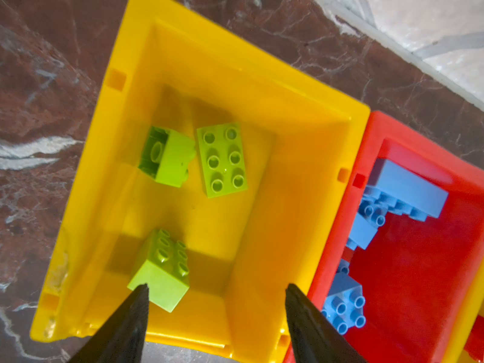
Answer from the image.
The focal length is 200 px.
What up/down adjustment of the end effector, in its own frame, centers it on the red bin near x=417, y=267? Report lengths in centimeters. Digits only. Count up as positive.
-3.9
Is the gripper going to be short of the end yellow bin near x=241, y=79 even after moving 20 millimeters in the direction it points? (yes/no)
Yes
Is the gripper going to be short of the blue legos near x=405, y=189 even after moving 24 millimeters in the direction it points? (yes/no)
Yes
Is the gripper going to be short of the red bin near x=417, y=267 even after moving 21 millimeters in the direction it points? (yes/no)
Yes
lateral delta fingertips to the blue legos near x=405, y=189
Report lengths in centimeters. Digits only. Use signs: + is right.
+13.2
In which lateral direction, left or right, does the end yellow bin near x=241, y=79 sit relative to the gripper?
right
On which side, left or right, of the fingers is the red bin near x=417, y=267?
right
